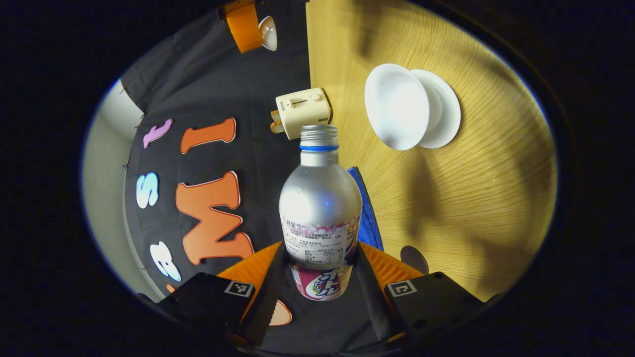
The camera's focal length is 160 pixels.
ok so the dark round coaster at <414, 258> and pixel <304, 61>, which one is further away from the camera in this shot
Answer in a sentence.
Between the dark round coaster at <414, 258> and pixel <304, 61>, the one lying at greater depth is pixel <304, 61>.
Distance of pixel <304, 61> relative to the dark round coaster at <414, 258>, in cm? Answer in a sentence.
The segment joining the dark round coaster at <414, 258> and pixel <304, 61> has a length of 84 cm.
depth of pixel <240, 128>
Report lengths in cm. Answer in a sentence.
Pixel <240, 128> has a depth from the camera of 51 cm.
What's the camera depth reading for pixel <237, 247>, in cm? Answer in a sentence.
The distance between the lens and pixel <237, 247> is 43 cm.
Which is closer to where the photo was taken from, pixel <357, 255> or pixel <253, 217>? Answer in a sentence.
Of pixel <357, 255> and pixel <253, 217>, nearest the camera position is pixel <357, 255>.
